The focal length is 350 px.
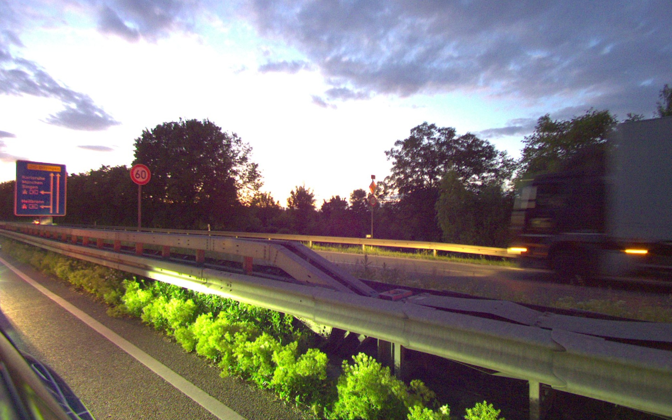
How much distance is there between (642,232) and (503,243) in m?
8.21

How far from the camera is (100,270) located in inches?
268

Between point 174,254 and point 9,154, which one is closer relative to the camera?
point 174,254

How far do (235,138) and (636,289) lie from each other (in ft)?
112

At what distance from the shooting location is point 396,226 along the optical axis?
37.1 meters

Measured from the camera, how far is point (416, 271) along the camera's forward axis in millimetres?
11146

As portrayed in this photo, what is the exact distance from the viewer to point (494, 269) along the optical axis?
1224 cm

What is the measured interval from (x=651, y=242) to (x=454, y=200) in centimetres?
1212

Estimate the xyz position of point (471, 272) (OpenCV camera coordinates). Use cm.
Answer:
(464, 202, 1147)

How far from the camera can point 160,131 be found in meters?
38.2

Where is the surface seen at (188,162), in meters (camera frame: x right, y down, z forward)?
(-13.31, -4.20, 32.59)

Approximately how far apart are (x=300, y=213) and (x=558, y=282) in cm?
3401

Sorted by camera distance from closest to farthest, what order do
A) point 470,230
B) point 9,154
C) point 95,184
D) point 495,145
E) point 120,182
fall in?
point 470,230 < point 9,154 < point 495,145 < point 120,182 < point 95,184

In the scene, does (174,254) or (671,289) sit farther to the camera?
(671,289)

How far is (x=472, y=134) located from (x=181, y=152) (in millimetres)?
28773

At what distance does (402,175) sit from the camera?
1385 inches

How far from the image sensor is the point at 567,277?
1066 centimetres

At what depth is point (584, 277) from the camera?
10625mm

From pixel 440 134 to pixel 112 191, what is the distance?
45.4 m

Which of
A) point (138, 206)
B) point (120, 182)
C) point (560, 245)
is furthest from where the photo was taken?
point (120, 182)

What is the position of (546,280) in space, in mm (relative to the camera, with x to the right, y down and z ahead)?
(6012, 1934, 9739)

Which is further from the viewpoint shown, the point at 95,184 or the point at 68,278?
the point at 95,184

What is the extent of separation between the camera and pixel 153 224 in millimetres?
40282
